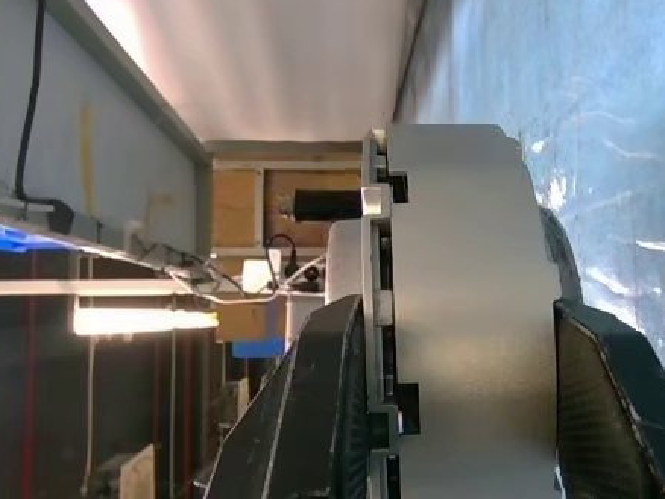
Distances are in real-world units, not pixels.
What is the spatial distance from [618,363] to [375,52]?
92.2 centimetres

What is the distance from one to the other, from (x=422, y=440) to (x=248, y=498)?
0.108 ft

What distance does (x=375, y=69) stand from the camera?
993 mm

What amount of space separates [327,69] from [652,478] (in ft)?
3.232

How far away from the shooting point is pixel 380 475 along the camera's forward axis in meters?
0.089

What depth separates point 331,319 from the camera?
84 mm

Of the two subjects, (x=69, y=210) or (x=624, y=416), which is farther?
(x=69, y=210)

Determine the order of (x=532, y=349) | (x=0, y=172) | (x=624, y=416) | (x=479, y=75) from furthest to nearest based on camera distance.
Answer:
(x=0, y=172), (x=479, y=75), (x=532, y=349), (x=624, y=416)

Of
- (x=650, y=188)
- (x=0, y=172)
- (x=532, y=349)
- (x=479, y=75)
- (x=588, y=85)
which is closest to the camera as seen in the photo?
(x=532, y=349)

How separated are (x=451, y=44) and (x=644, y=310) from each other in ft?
1.399

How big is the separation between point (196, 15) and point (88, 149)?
22.9 centimetres

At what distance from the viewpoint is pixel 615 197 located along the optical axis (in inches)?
8.06

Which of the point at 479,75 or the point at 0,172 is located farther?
the point at 0,172

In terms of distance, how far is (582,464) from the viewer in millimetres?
75

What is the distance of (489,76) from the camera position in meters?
0.401

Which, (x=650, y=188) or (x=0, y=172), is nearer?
(x=650, y=188)

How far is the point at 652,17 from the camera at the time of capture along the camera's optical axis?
0.181 m

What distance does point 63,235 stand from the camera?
2.334 feet

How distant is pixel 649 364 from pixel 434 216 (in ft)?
0.127

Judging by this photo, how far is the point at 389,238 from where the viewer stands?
9.8 centimetres

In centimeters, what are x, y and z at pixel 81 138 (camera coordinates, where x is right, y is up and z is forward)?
(-31.8, 14.1, 79.9)

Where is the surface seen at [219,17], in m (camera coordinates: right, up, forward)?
(-0.151, 0.316, 0.837)

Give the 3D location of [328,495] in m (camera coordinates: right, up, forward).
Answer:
(0.000, -0.025, 0.060)
